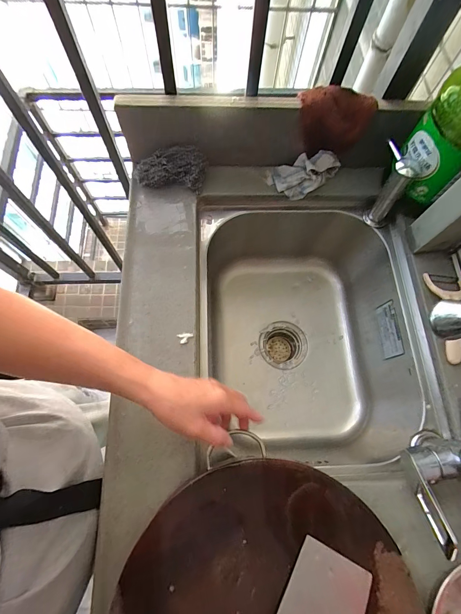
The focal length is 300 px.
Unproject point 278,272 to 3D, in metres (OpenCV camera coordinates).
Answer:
(0.116, -0.082, 0.717)

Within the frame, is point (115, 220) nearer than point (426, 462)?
No

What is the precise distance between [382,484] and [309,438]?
193 mm

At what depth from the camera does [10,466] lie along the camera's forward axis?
278 mm

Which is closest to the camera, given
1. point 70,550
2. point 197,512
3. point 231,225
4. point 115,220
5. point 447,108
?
point 70,550

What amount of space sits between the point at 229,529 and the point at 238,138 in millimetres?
570

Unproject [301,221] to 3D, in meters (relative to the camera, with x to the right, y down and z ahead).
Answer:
(0.145, -0.173, 0.606)

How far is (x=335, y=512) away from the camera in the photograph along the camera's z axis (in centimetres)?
34.0

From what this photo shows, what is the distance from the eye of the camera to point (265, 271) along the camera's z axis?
0.710 metres

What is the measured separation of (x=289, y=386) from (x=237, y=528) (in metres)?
0.340

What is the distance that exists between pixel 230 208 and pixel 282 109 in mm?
176

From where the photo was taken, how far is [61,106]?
115.7cm

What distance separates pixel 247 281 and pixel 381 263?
282 mm

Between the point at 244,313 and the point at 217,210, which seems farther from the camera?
the point at 244,313

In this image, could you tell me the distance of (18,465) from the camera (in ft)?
0.933

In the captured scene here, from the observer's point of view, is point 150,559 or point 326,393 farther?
point 326,393

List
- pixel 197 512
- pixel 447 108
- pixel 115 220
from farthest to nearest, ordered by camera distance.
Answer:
pixel 115 220
pixel 447 108
pixel 197 512

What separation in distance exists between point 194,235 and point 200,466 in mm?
351

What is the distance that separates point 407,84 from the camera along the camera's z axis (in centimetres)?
44.9

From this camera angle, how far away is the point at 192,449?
398mm

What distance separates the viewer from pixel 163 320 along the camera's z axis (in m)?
0.457

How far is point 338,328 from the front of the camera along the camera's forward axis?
694 millimetres

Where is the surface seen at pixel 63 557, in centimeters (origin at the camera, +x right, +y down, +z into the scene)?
(-16.3, 24.4, 29.0)
